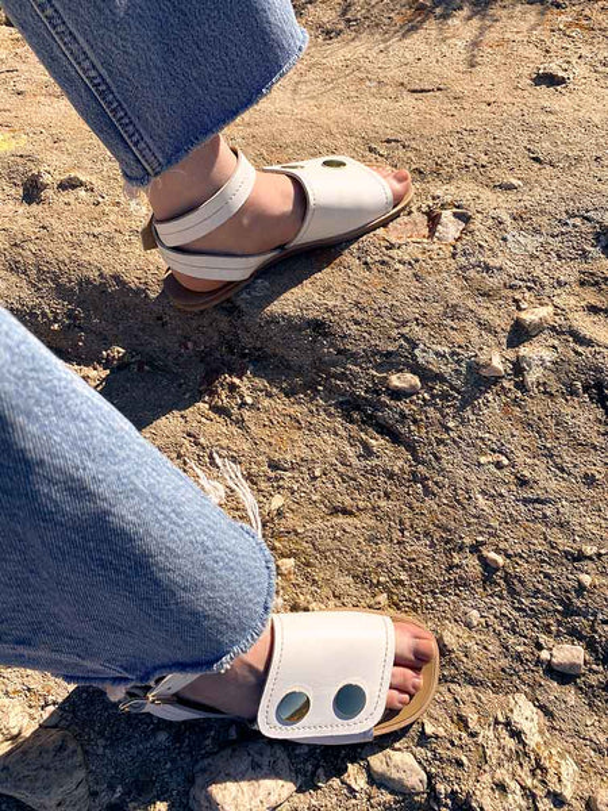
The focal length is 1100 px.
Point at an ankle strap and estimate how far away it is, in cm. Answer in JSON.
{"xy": [210, 208], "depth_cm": 93.4}
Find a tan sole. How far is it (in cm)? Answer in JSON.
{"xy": [234, 288], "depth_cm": 101.7}
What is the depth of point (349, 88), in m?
1.290
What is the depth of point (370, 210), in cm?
104.0
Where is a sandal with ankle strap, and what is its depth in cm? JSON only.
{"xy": [315, 680], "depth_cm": 86.9}
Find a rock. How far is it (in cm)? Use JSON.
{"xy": [397, 772], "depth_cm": 85.9}
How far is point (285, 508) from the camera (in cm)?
96.6
